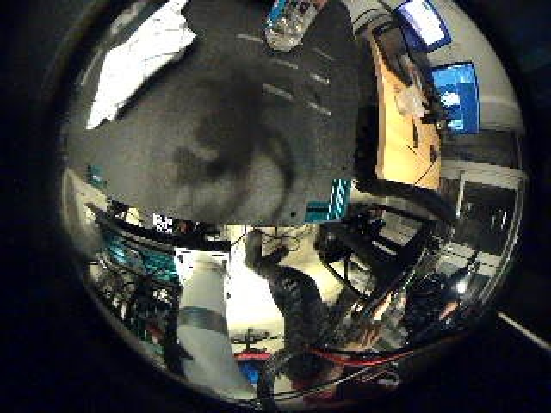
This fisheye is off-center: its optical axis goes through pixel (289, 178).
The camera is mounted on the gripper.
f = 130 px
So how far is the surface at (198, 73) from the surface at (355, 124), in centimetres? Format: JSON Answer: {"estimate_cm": 30.5}
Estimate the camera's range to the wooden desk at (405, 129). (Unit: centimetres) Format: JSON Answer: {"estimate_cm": 36.8}
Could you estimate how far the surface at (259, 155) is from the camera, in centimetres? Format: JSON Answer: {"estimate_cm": 18.2}
